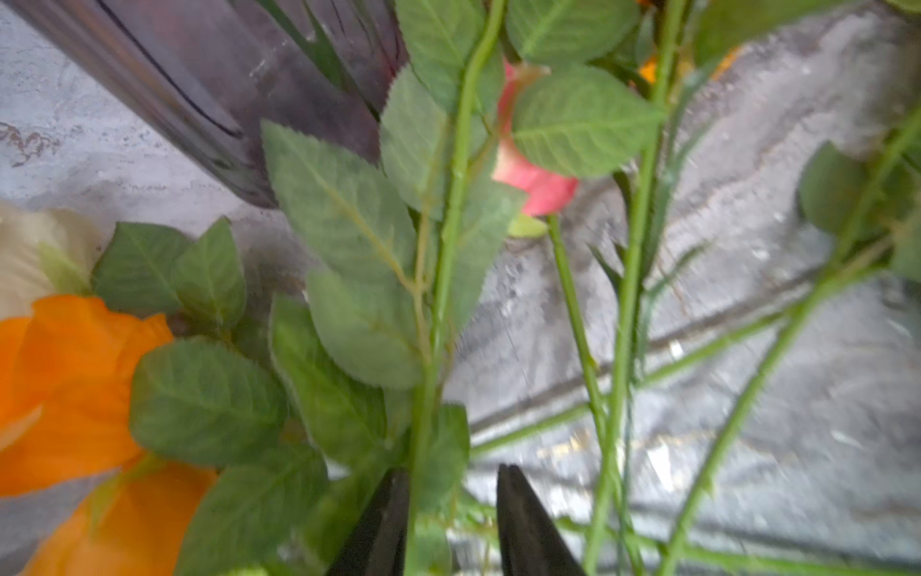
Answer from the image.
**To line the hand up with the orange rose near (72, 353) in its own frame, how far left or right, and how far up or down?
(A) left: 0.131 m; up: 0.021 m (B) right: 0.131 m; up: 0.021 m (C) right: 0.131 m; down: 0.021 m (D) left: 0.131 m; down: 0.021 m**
A

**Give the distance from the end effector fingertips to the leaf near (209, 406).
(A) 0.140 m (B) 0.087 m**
B

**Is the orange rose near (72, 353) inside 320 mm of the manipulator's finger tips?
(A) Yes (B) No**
A

